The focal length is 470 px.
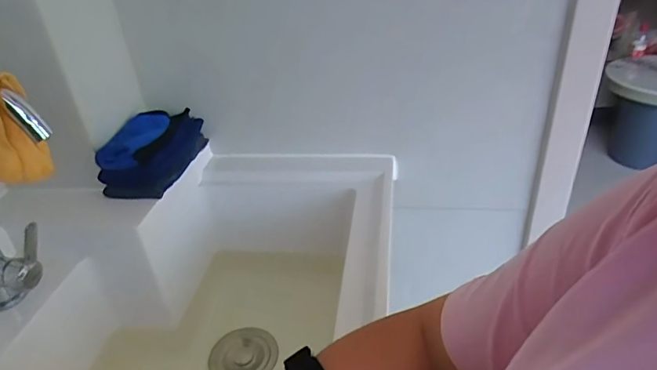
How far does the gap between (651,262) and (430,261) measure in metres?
0.80

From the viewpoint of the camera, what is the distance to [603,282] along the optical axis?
0.656 feet

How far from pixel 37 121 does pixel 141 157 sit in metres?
0.25

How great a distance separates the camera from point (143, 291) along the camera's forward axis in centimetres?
70.8

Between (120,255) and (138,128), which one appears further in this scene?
(138,128)

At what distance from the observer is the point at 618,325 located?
0.613ft

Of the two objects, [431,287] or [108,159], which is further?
[431,287]

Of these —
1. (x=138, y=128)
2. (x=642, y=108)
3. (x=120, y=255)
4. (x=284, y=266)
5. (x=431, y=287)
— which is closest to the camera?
(x=120, y=255)

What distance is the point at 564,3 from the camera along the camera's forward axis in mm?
1101

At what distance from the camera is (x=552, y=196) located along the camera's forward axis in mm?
851

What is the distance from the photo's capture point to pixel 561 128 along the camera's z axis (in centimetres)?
75.9

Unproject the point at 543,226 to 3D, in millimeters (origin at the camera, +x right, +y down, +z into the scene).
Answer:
(406, 78, 880)

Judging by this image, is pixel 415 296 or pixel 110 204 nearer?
pixel 110 204

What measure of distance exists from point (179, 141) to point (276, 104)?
0.18m

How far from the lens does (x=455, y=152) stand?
1401 millimetres

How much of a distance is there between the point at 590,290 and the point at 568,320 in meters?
0.02

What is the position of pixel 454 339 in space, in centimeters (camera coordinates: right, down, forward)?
(8.1, 9.9, 30.0)

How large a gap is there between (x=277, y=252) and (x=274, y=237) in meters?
0.03

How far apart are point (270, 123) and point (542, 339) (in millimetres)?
668

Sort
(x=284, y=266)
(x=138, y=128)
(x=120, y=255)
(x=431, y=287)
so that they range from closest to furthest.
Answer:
(x=120, y=255)
(x=138, y=128)
(x=284, y=266)
(x=431, y=287)

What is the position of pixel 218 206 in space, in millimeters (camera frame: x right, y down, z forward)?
(-200, 39, 848)

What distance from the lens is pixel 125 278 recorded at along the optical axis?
700 mm

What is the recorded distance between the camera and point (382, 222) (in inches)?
35.14
